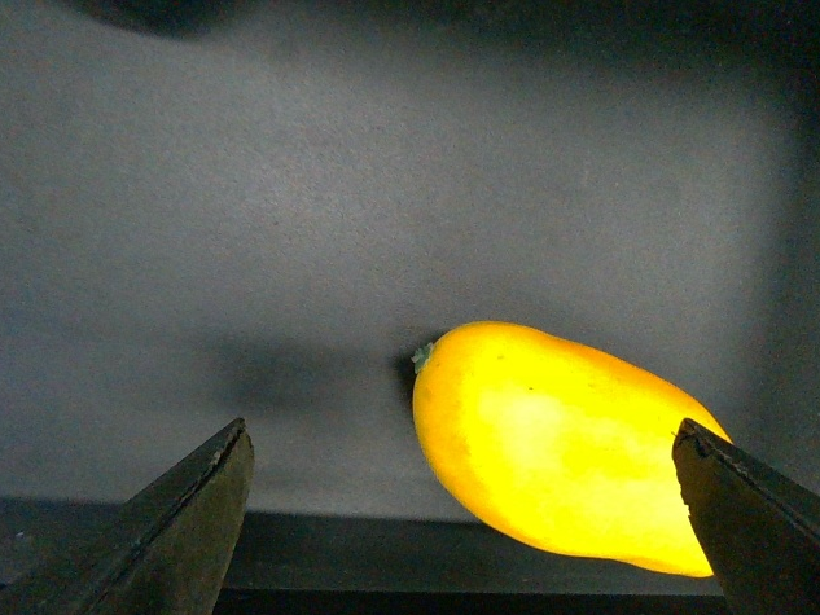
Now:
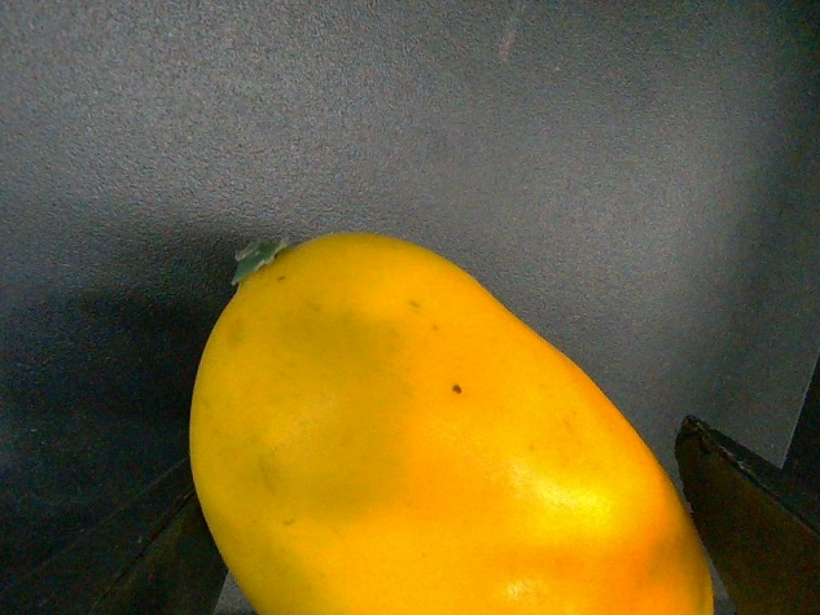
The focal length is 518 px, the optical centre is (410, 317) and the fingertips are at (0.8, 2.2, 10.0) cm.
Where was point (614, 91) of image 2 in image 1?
[655, 191]
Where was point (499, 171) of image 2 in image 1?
[589, 247]
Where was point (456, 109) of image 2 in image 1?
[560, 217]
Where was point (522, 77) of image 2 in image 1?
[597, 193]
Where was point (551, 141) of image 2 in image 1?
[619, 226]
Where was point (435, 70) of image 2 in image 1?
[546, 198]
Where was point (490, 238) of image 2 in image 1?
[589, 286]
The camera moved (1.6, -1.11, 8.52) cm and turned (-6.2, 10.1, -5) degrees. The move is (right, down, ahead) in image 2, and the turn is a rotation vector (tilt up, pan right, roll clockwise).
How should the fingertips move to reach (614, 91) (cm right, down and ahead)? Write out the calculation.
Match in image 1: (655, 191)
Lens distortion: small
Corrected for the turn = (655, 191) rotated by (6.2, -10.1, 5) degrees = (568, 158)
Disparity in y = 158 - 91 = 67 px
Pixels from centre = 158 - 317 = -159 px
Depth = (focal length × move down - pixels from centre × move ahead) / disparity = (518 × (-1.11) - (-159) × 8.52) / 67 = (-574.98 - (-1354.68)) / 67 = 779.7 / 67 = 11.6 cm
Right of the camera = (x - centre x) × depth / focal length = (614 - 410) × 11.6 / 518 = 4.6 cm
Down from the camera = (y - centre y) × depth / focal length = (91 - 317) × 11.6 / 518 = -5.1 cm
From the fingertips = (right, down, depth) - fingertips = (4.6, -5.1, 11.6) - (0.8, 2.2, 10.0) = (3.8, -7.3, 1.6) cm
Would the fingertips close on that exact spot? no
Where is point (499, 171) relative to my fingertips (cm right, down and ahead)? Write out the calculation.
Match in image 1: (589, 247)
Lens distortion: small
Corrected for the turn = (589, 247) rotated by (6.2, -10.1, 5) degrees = (502, 205)
Disparity in y = 205 - 171 = 34 px
Pixels from centre = 205 - 317 = -112 px
Depth = (focal length × move down - pixels from centre × move ahead) / disparity = (518 × (-1.11) - (-112) × 8.52) / 34 = (-574.98 - (-954.24)) / 34 = 379.26 / 34 = 11.2 cm
Right of the camera = (x - centre x) × depth / focal length = (499 - 410) × 11.2 / 518 = 1.9 cm
Down from the camera = (y - centre y) × depth / focal length = (171 - 317) × 11.2 / 518 = -3.2 cm
From the fingertips = (right, down, depth) - fingertips = (1.9, -3.2, 11.2) - (0.8, 2.2, 10.0) = (1.1, -5.4, 1.2) cm
Would the fingertips close on that exact spot? no
